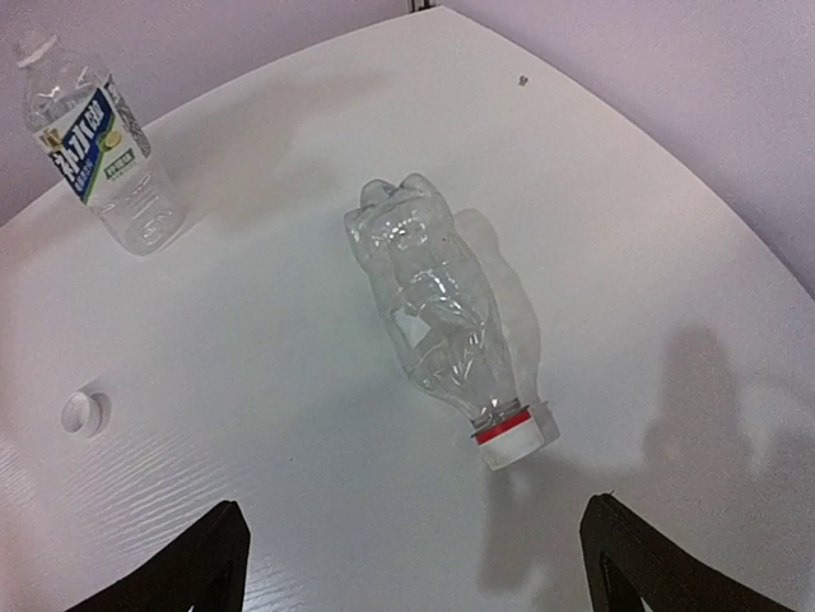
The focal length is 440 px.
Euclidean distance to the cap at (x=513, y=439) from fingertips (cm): 10.8
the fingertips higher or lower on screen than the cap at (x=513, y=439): lower
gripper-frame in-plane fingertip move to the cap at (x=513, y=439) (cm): right: 4.7, then down: 4.9
